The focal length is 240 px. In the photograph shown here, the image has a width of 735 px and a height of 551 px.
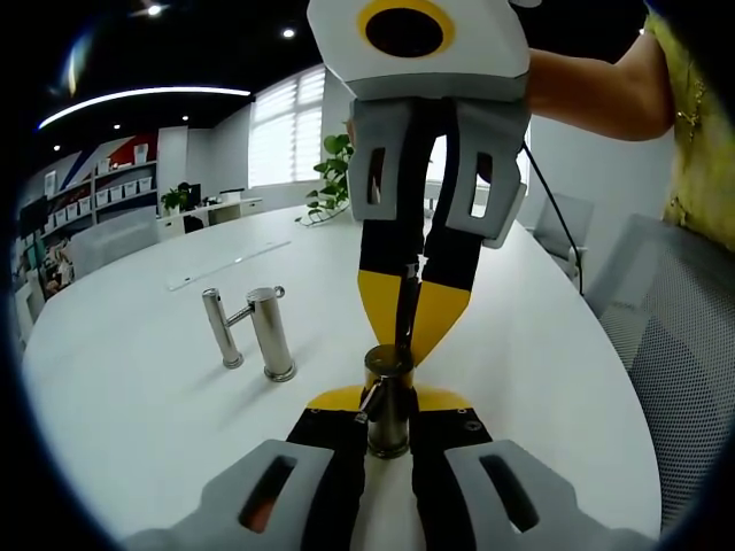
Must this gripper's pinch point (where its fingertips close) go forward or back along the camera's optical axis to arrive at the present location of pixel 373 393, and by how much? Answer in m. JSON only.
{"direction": "back", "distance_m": 0.028}

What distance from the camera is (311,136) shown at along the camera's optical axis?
274.1 centimetres

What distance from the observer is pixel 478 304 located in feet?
0.869

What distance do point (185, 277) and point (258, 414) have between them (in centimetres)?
34.4

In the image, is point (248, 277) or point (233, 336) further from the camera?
point (248, 277)

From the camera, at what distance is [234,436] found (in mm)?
101

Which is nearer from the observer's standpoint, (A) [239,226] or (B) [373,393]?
(B) [373,393]

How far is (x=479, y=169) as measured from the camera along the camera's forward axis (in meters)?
0.086

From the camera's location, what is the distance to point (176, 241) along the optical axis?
603 millimetres

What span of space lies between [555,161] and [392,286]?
249.3cm

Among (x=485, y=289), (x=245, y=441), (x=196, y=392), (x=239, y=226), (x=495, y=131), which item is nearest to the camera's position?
(x=495, y=131)

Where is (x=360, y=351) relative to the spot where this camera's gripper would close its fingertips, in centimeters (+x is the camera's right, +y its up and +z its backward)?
(-2.3, 0.1, -7.3)

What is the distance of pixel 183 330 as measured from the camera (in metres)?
0.190

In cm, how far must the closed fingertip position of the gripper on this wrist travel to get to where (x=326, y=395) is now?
3.8

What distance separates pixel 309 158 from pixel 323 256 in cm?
306.4

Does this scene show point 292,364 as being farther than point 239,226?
No

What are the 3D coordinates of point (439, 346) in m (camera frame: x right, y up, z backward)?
(0.047, -0.055, -0.196)

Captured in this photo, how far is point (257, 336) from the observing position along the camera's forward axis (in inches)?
5.52

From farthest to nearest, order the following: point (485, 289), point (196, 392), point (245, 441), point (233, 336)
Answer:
1. point (485, 289)
2. point (233, 336)
3. point (196, 392)
4. point (245, 441)

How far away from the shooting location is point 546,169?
1729 millimetres

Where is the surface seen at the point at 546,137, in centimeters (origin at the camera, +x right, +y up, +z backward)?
(152.2, 134.3, -160.2)

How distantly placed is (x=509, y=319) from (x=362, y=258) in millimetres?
197

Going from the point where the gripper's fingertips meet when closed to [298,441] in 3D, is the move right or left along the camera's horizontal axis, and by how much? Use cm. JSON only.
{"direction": "left", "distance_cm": 3.1}

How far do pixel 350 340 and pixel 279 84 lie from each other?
4.325 metres

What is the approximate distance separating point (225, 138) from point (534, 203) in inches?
205.33

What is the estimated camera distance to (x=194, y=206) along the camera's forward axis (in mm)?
2493

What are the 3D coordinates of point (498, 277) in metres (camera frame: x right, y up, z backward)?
(0.177, 0.005, -0.345)
